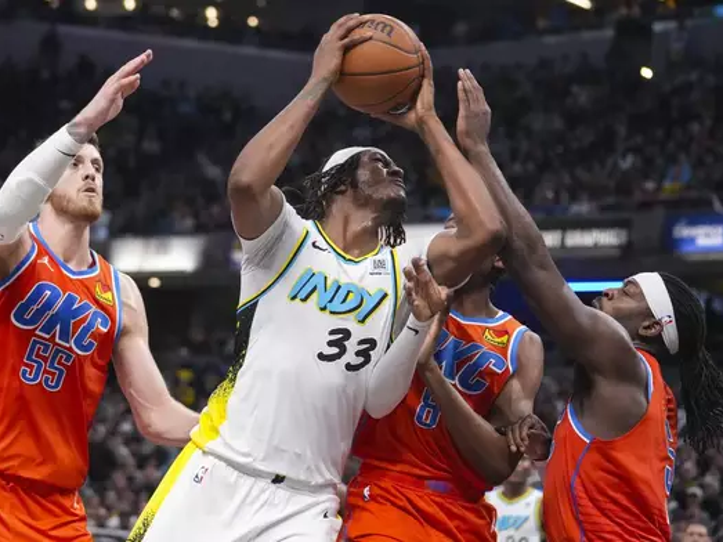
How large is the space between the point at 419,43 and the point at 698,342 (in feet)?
5.78

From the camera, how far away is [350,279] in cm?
472

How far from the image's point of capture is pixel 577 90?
2455 centimetres

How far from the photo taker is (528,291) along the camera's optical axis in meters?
4.82

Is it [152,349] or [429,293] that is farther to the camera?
[152,349]

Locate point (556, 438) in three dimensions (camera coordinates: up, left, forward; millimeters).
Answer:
(-695, -807, 5016)

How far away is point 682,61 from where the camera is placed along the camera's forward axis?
2397cm

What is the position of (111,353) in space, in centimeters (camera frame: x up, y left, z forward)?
(-36, 110, 533)

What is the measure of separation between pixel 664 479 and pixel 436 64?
78.1 ft

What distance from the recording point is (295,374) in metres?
4.57

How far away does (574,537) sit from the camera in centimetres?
486

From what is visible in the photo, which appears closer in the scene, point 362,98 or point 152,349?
point 362,98

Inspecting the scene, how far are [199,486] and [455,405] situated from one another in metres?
1.02

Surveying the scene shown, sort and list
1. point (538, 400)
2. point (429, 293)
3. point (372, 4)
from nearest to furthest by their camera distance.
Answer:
point (429, 293)
point (538, 400)
point (372, 4)

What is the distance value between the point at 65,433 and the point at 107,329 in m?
0.48

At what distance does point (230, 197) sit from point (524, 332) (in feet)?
4.90

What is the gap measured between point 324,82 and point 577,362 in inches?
59.8

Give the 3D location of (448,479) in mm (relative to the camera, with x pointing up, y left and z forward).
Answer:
(-842, -353, 4904)

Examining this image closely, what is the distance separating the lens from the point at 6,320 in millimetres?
4895

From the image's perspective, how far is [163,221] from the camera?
81.2ft

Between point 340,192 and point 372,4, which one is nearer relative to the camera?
point 340,192

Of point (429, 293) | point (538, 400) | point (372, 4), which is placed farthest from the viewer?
point (372, 4)

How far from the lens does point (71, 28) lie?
97.4 feet
